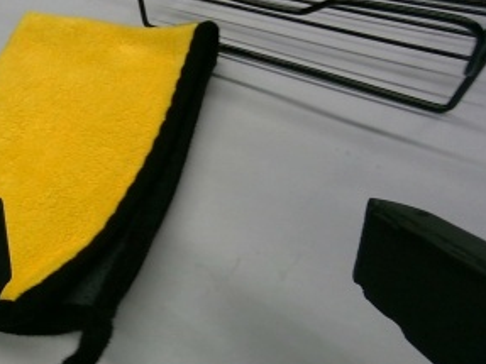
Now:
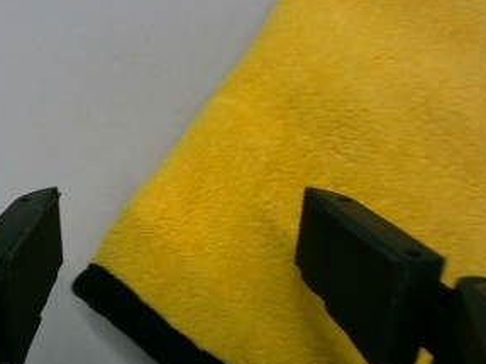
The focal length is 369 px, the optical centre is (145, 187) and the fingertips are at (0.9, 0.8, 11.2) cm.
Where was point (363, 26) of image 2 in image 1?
[40, 62]
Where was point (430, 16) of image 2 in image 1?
[76, 49]
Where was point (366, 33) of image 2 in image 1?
[41, 66]
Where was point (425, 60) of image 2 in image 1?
[69, 75]
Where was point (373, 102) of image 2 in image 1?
[30, 104]
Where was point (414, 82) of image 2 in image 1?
[59, 88]
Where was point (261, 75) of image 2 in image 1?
out of view
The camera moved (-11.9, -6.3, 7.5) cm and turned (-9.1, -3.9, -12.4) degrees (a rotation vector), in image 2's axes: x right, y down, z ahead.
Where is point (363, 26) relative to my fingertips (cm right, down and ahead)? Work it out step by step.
Same point in image 1: (40, 62)
Lens distortion: small
Without the rotation = (40, 62) rotated by (9.1, 3.9, 12.4) degrees = (97, -24)
Disparity in x = 97 - 363 = -266 px
Pixels from centre = 97 - 145 = -48 px
Depth = (focal length × move right - pixels from centre × move ahead) / disparity = (369 × (-11.9) - (-48) × 7.5) / (-266) = (-4391.1 - (-360)) / (-266) = -4031.1 / (-266) = 15.2 cm
Right of the camera = (x - centre x) × depth / focal length = (363 - 145) × 15.2 / 369 = 9.0 cm
Down from the camera = (y - centre y) × depth / focal length = (26 - 187) × 15.2 / 369 = -6.6 cm
Offset = (right, down, depth) - fingertips = (9.0, -6.6, 15.2) - (0.9, 0.8, 11.2) = (8.1, -7.4, 4.0) cm
Would closing now pinch that exact spot? no
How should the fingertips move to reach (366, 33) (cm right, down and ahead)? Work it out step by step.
Same point in image 1: (41, 66)
Lens distortion: small
Without the rotation = (41, 66) rotated by (9.1, 3.9, 12.4) degrees = (97, -19)
Disparity in x = 97 - 366 = -269 px
Pixels from centre = 97 - 145 = -48 px
Depth = (focal length × move right - pixels from centre × move ahead) / disparity = (369 × (-11.9) - (-48) × 7.5) / (-269) = (-4391.1 - (-360)) / (-269) = -4031.1 / (-269) = 15.0 cm
Right of the camera = (x - centre x) × depth / focal length = (366 - 145) × 15.0 / 369 = 9.0 cm
Down from the camera = (y - centre y) × depth / focal length = (33 - 187) × 15.0 / 369 = -6.3 cm
Offset = (right, down, depth) - fingertips = (9.0, -6.3, 15.0) - (0.9, 0.8, 11.2) = (8.1, -7.1, 3.8) cm
Would closing now pinch that exact spot? no
